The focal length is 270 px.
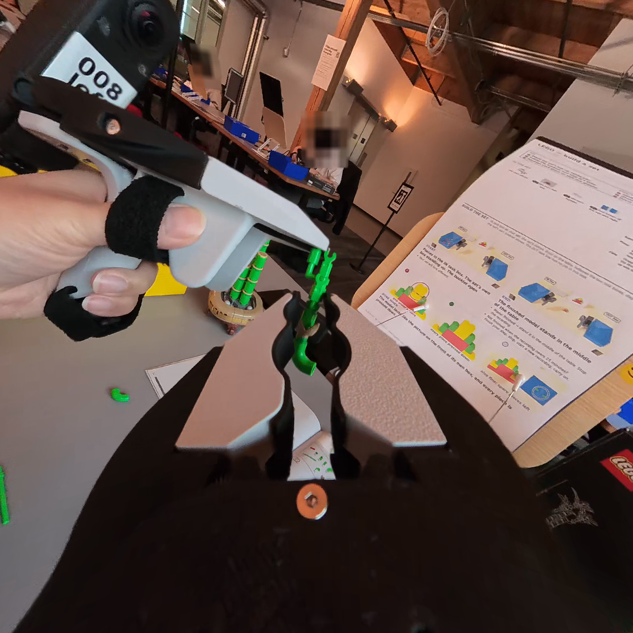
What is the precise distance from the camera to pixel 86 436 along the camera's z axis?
10.65 inches

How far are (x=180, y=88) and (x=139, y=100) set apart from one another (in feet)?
3.157

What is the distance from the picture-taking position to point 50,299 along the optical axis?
0.140m

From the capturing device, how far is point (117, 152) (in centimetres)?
11.1

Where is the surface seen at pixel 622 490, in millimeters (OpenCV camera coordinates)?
(263, 149, 228)

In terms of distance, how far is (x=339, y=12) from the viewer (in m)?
4.741

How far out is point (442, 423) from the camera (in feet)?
0.225

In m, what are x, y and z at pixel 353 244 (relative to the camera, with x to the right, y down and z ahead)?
(0.627, -1.207, 4.451)

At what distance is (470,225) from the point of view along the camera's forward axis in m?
0.399

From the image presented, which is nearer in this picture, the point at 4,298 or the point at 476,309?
the point at 4,298

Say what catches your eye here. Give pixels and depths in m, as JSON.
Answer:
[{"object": "green stem assembly", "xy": [313, 305], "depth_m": 0.138}, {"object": "bamboo model", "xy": [246, 284], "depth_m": 0.451}]

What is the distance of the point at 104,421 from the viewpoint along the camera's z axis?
288mm

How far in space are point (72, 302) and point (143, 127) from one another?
9.9 centimetres

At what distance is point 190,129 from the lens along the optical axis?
3178 mm

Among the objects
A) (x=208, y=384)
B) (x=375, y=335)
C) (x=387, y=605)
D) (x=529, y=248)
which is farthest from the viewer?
(x=529, y=248)

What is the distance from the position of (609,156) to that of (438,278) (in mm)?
4391

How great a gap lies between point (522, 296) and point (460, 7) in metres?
5.152

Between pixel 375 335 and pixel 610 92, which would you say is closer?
pixel 375 335
